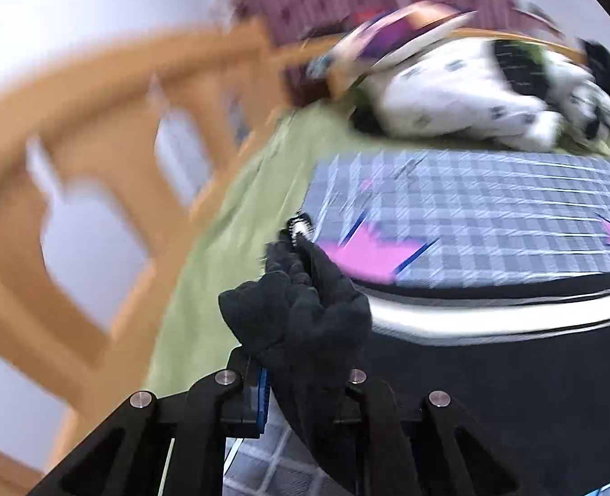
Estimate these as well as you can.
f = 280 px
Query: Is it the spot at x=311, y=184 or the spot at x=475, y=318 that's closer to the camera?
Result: spot at x=475, y=318
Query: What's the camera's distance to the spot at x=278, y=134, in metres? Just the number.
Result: 0.800
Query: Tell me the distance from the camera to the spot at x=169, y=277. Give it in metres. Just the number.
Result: 0.390
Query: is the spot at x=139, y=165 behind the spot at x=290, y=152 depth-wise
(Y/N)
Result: N.
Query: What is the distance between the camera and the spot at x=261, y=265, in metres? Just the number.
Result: 0.393
